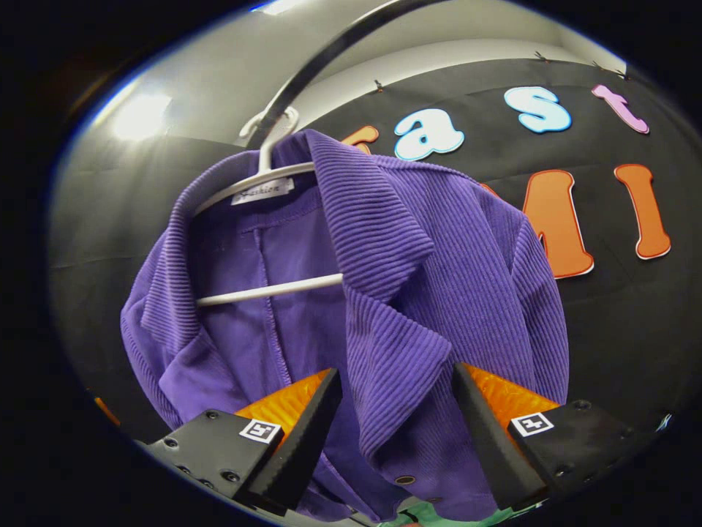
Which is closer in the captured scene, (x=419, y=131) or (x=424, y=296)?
(x=424, y=296)

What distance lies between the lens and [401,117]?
689 millimetres

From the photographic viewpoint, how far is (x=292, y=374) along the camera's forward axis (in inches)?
6.62

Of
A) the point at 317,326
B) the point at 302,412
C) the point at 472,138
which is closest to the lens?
the point at 302,412

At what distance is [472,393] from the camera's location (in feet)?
0.287

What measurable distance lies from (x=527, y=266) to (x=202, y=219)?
27.6 centimetres

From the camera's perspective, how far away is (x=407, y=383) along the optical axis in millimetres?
103

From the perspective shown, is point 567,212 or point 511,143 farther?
point 511,143

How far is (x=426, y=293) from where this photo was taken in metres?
0.135

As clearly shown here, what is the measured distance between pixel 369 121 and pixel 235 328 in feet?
3.098

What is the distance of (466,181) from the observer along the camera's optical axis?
14.5cm

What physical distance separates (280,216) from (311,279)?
81 mm

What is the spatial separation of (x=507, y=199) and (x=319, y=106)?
1.149 meters

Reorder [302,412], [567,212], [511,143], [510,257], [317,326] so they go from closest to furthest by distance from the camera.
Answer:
[302,412], [510,257], [317,326], [567,212], [511,143]

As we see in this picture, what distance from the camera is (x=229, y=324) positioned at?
177 millimetres

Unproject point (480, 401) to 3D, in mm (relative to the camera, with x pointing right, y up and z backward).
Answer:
(57, -74, -79)

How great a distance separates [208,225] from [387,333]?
19.4 cm

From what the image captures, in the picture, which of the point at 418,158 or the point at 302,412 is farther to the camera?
the point at 418,158

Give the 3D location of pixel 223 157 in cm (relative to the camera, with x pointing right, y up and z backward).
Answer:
(-67.5, 59.8, -94.6)

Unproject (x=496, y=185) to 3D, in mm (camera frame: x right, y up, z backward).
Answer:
(383, 248, -514)

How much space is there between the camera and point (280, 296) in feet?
0.597

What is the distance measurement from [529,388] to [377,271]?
0.141 meters

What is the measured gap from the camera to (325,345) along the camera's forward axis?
0.555ft
